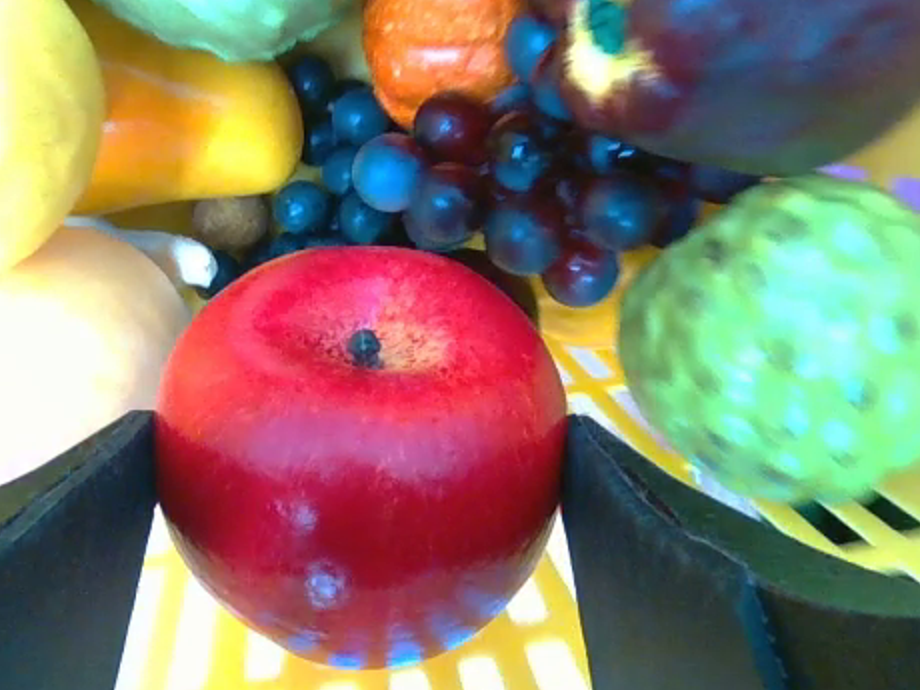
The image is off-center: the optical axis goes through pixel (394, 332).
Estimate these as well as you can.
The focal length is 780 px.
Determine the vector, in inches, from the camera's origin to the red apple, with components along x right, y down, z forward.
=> [-0.2, 0.5, 4.7]
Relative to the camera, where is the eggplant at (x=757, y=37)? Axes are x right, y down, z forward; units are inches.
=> [2.4, -1.9, 5.1]
